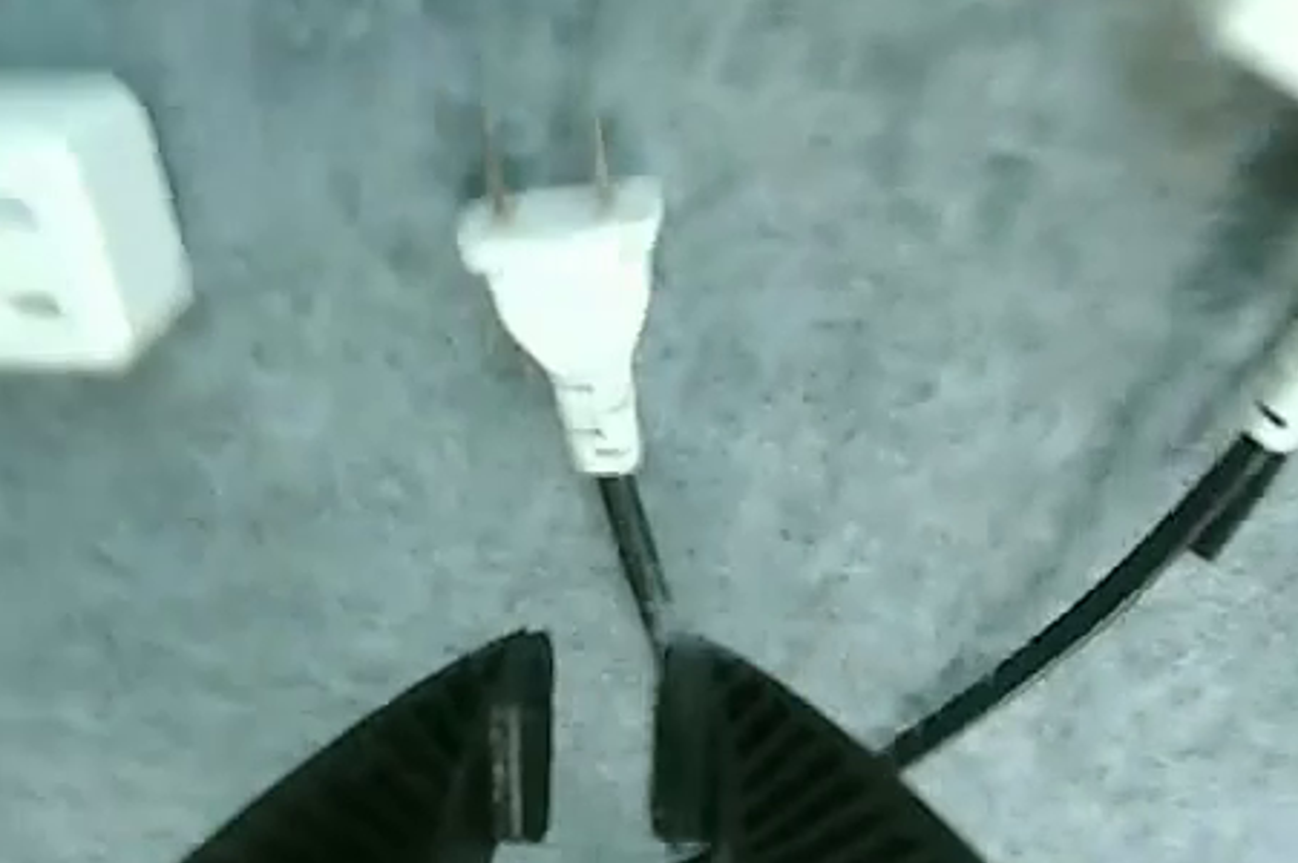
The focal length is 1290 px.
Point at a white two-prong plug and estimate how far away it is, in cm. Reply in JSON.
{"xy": [556, 254], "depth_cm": 15.5}
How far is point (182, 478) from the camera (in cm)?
18.3
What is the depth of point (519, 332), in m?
0.160
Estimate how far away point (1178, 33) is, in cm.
15.0
